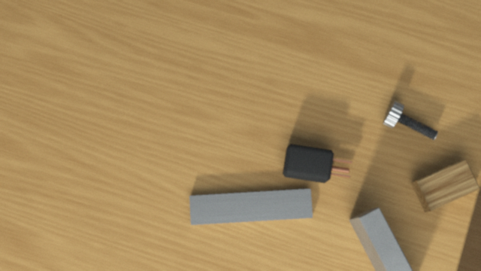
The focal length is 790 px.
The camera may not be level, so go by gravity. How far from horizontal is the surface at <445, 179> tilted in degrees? 0 deg.
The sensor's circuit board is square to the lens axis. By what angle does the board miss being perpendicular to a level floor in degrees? 82 deg.
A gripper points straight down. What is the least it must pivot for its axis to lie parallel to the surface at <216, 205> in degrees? 90 deg.
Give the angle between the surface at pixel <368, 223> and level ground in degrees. 1 deg.
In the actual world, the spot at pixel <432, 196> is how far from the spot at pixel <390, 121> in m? 0.075 m.
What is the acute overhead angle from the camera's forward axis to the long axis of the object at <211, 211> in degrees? 85 deg.
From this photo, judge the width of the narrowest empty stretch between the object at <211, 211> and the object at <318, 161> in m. 0.007 m.
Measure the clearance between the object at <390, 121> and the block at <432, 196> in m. 0.026 m.
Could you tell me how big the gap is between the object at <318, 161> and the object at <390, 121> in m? 0.046 m.
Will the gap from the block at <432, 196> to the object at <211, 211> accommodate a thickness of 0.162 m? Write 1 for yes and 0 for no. 0
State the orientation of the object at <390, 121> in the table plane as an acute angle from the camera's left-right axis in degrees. 27 deg.
